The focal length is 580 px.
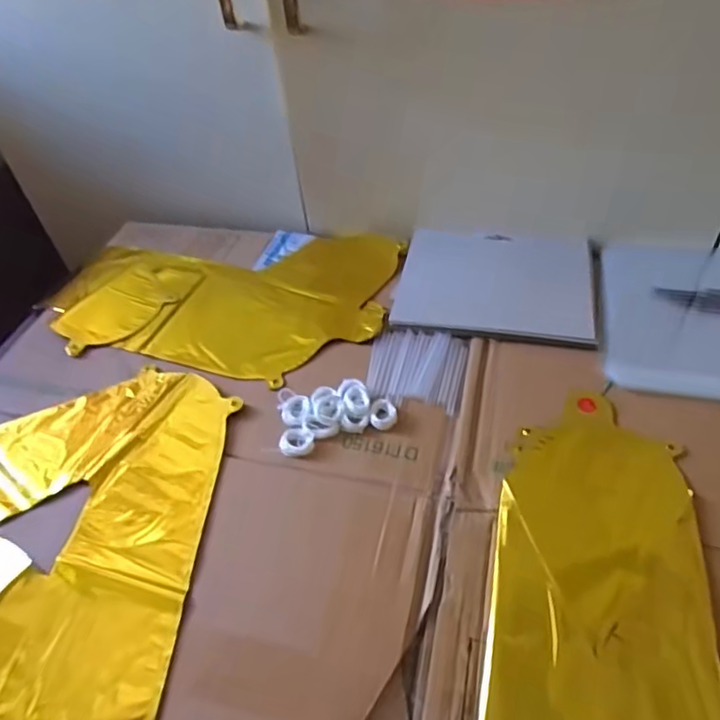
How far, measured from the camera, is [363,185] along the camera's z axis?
0.70 m

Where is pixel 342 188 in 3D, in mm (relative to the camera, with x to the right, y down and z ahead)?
(-21, -206, 689)

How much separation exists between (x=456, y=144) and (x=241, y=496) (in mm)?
493

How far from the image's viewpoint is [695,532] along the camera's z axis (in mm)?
401

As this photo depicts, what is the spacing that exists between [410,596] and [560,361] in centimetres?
25.6

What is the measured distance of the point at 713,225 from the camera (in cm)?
63.8

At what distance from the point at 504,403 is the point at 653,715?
240 mm

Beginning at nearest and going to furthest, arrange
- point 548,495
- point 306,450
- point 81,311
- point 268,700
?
point 268,700 → point 548,495 → point 306,450 → point 81,311

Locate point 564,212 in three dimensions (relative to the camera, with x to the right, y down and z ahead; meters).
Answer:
(0.252, -0.182, 0.706)

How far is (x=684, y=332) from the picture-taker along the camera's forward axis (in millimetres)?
671

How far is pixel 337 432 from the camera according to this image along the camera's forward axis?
49.0cm

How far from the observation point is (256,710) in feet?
1.17

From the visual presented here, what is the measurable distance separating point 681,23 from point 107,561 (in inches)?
29.91

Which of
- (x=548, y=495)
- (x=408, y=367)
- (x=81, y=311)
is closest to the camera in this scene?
(x=548, y=495)

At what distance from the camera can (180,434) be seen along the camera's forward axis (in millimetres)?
502

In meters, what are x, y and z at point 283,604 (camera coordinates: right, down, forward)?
(-0.053, 0.169, 0.400)

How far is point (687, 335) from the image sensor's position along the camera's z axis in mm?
670

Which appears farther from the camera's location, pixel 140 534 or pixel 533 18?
pixel 533 18

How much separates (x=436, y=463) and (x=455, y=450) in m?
0.02

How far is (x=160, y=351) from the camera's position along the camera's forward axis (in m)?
0.58

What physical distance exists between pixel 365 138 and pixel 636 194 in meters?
0.33

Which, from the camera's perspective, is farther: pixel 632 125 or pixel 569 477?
pixel 632 125
